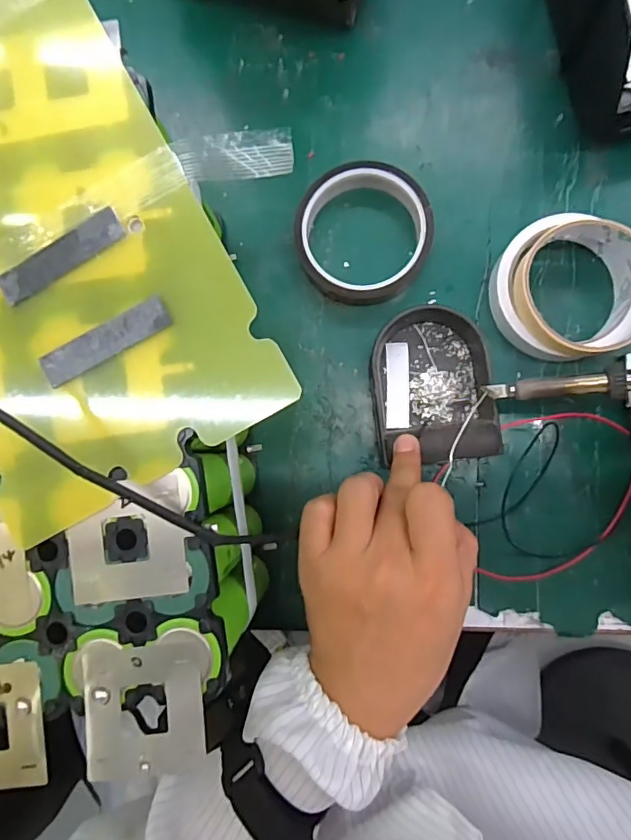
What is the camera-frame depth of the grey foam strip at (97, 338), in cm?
21.9
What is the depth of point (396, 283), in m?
0.34
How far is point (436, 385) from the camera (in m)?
0.31
